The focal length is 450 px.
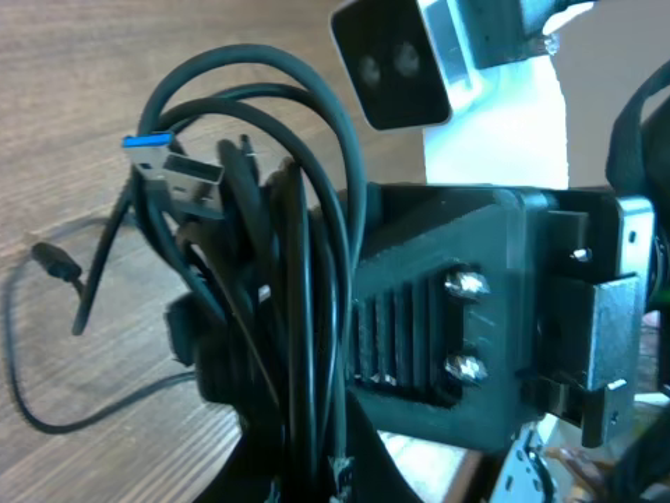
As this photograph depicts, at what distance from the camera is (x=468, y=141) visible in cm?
14.4

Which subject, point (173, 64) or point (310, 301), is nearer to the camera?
point (310, 301)

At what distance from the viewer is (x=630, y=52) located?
61.6cm

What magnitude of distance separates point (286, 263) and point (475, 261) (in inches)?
1.85

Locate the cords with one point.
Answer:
(286, 210)

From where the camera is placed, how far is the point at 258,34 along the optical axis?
0.39 meters

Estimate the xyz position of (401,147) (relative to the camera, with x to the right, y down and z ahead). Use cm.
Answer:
(7.0, -11.1, 48.9)

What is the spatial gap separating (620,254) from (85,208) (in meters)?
0.26

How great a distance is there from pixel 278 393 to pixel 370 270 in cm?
3.6

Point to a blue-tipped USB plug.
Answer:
[168, 161]

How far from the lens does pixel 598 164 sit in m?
0.70

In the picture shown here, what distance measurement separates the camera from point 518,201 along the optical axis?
4.23 inches

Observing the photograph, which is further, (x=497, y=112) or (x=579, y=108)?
(x=579, y=108)

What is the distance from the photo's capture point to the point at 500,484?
403 millimetres

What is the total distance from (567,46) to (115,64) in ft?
2.03

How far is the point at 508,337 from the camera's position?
0.355ft

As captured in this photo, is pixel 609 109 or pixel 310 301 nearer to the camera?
pixel 310 301

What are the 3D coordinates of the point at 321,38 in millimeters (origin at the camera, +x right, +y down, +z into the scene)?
(-14, -211, 447)

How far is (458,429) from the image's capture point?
0.370ft
